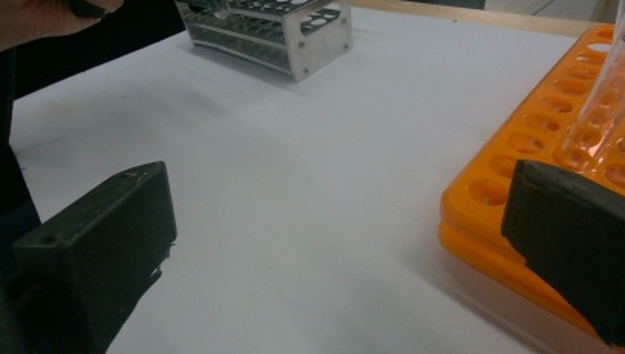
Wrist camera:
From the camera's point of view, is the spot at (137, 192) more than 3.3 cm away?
Yes.
